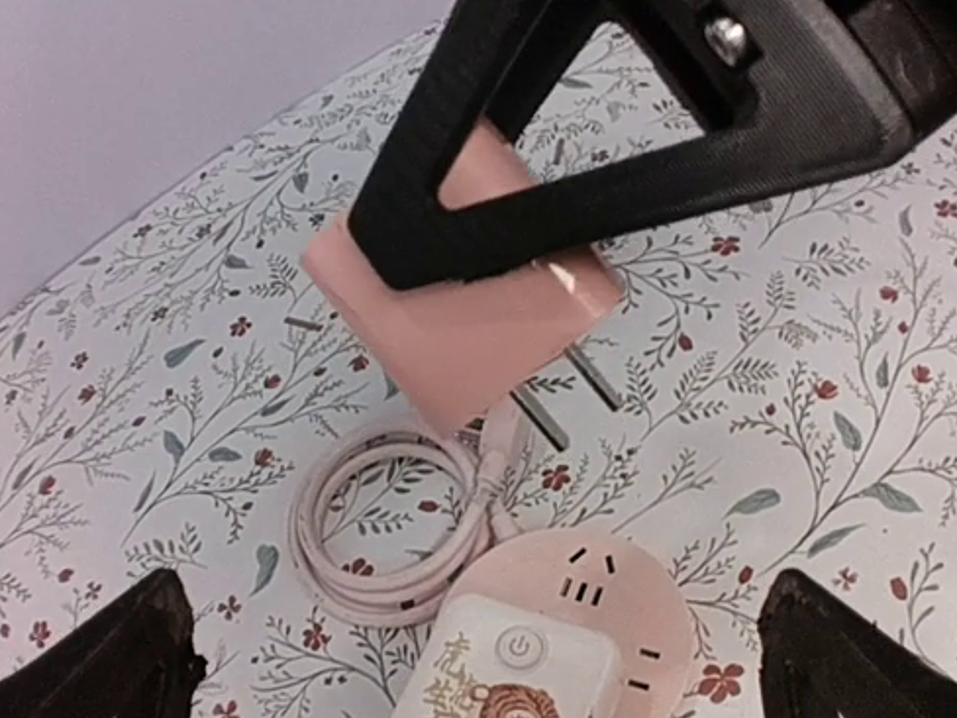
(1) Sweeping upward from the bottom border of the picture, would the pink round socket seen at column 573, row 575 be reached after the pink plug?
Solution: no
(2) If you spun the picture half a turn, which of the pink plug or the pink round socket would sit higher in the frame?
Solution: the pink round socket
